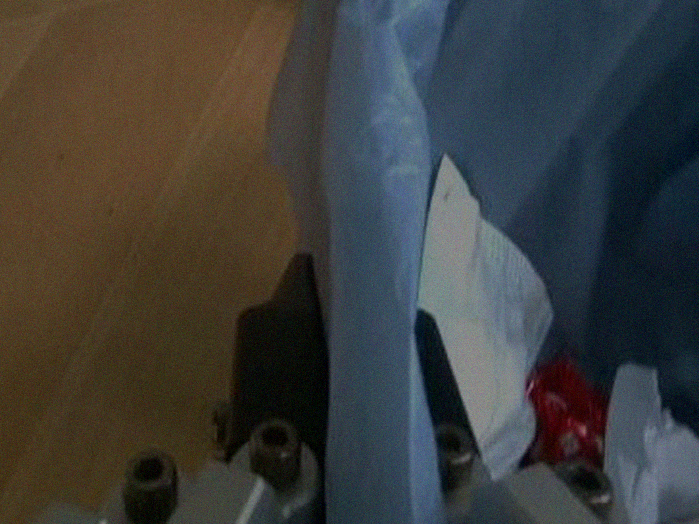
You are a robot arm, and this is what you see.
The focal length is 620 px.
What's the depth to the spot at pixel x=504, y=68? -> approx. 193 millimetres
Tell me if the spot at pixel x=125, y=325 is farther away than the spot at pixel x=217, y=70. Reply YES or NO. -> NO
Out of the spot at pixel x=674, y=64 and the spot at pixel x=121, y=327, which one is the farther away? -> the spot at pixel x=121, y=327
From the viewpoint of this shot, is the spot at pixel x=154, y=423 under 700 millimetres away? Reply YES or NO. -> YES
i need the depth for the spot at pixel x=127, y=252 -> approx. 425 millimetres
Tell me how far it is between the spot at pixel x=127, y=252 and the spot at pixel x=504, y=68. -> approx. 311 millimetres
